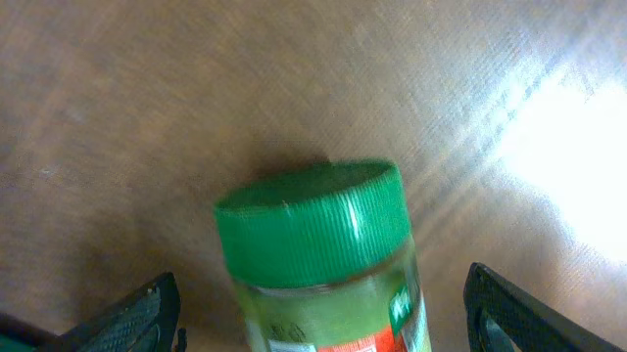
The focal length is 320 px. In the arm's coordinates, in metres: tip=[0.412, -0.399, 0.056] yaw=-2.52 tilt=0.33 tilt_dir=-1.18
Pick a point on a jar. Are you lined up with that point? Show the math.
Jar: pixel (314, 229)
Where the gripper would land: (311, 288)
Offset right in the picture: about 0.000 m
Offset up in the picture: about 0.019 m
Picture right, in the arm's axes = (cos(yaw), sin(yaw)) = (cos(-2.52), sin(-2.52)) = (-0.813, -0.582)
Picture up, in the arm's axes = (-sin(yaw), cos(yaw)) = (0.582, -0.813)
Move = offset right * picture right + offset up * picture up = 0.000 * (-0.813, -0.582) + 0.019 * (0.582, -0.813) = (0.011, -0.015) m
Target = tip + move = (0.412, -0.399) + (0.011, -0.015) = (0.423, -0.414) m
Length of the move = sqrt(0.011^2 + (-0.015)^2) = 0.019 m
Lined up (within 0.02 m)? 0.019 < 0.02, so yes
